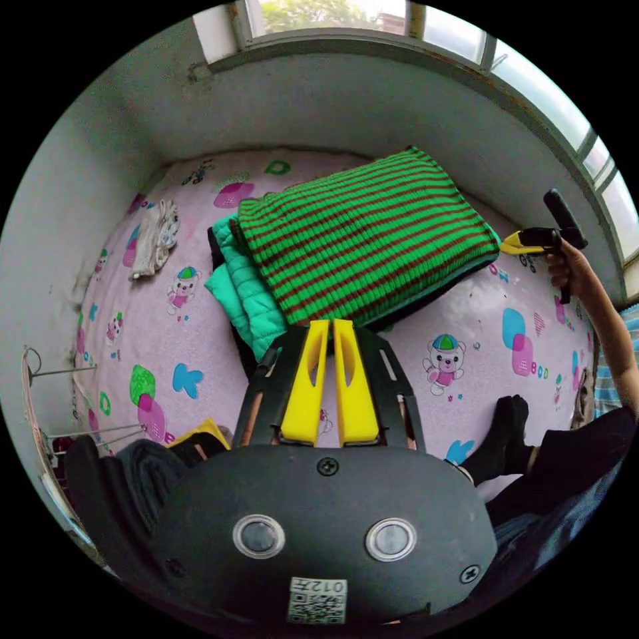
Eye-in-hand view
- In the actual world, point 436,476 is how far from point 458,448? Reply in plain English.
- It's about 402 mm.
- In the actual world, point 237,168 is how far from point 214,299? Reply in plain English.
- It's about 444 mm.
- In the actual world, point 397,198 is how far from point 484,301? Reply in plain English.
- It's about 321 mm.
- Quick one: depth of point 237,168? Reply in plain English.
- 422 mm from the camera.
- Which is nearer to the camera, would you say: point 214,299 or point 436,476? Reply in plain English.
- That would be point 436,476.
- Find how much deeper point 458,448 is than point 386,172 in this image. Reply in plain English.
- Point 458,448 sits 64 mm further back.
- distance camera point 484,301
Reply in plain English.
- I'd say 325 mm.
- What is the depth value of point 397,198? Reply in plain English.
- Estimated at 197 mm.
